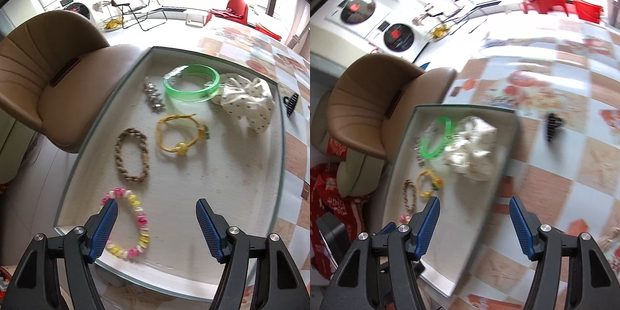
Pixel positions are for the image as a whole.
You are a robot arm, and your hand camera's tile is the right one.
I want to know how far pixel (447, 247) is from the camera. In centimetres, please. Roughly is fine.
Looks like 20 cm.
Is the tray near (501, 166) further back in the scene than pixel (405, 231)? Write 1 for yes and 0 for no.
1
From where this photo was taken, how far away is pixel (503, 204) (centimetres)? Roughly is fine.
It's 18 cm away.
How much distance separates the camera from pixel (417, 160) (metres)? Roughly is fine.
0.28 m from the camera.
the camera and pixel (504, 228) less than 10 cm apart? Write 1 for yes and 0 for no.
0
